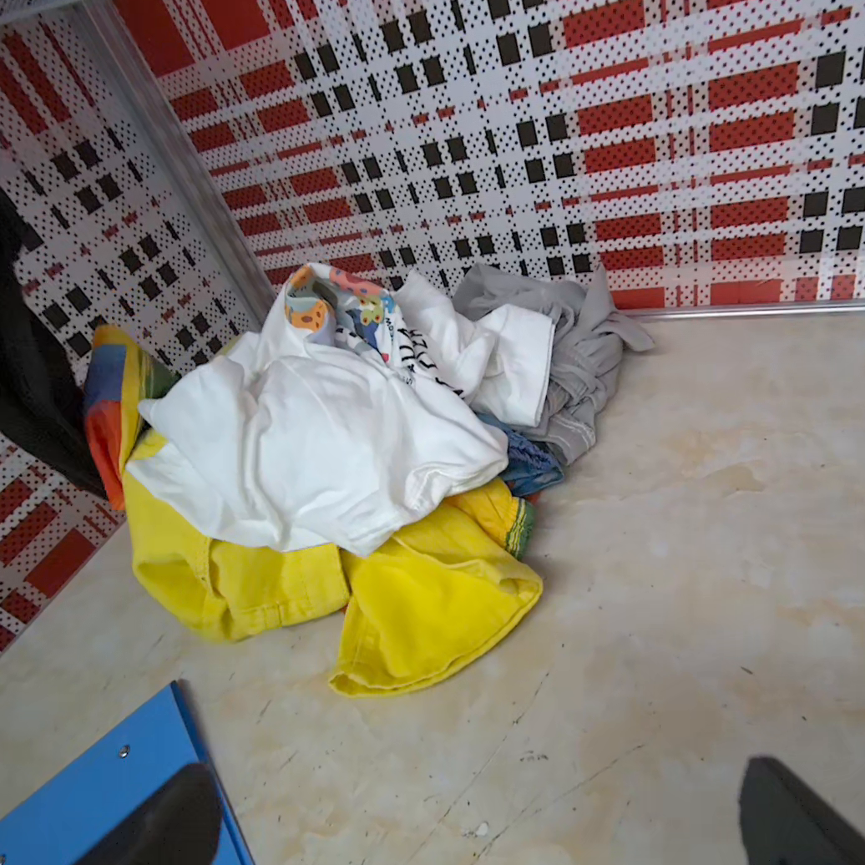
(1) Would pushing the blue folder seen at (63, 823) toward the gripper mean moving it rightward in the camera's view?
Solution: Yes
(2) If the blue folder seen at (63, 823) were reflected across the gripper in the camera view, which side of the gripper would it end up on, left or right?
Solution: Right
